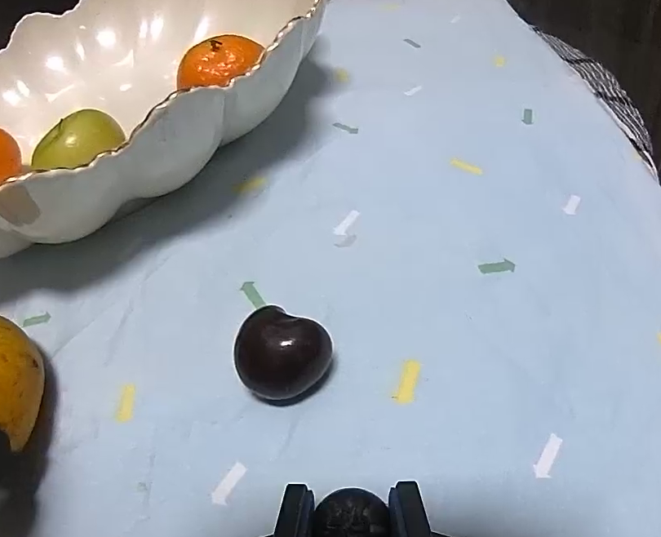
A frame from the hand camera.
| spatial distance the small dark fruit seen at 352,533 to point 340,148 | 180mm |
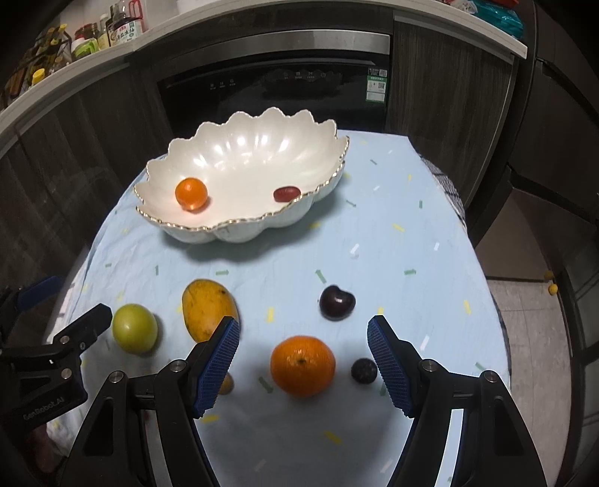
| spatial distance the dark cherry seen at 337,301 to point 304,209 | 89mm |
